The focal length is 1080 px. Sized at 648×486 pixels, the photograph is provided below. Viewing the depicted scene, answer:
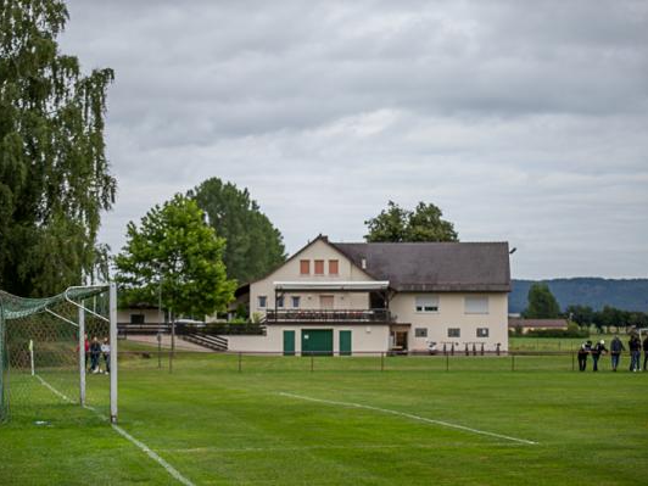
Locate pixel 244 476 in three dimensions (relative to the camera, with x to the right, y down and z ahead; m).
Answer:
(-1.07, 3.13, 14.50)

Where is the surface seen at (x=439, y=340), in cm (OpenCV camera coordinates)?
(829, 702, 7810)

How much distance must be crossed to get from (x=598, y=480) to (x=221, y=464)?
17.4 feet

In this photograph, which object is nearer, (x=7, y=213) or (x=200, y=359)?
(x=7, y=213)

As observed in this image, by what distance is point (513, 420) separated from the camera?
22.6 m

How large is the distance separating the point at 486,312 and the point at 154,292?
23.8 m

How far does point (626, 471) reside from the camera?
14.8 meters

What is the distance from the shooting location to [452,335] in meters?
78.2

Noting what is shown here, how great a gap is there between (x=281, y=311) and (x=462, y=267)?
1435 centimetres

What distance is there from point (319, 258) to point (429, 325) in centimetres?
939

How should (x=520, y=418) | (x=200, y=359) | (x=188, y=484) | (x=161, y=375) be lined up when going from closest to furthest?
(x=188, y=484) < (x=520, y=418) < (x=161, y=375) < (x=200, y=359)

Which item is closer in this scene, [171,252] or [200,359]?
[200,359]

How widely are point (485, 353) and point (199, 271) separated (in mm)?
20923

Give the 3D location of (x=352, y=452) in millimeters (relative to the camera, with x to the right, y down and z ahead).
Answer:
(450, 3297, 17065)

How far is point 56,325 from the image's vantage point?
3072 cm

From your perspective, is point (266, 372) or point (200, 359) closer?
point (266, 372)

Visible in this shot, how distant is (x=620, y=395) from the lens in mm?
31195

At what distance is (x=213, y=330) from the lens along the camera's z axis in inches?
3030

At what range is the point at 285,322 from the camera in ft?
242

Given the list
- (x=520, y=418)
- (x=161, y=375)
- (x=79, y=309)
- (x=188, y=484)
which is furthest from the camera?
(x=161, y=375)

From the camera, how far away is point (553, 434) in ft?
65.0

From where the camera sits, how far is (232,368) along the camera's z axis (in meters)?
55.1

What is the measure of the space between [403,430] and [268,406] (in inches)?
288
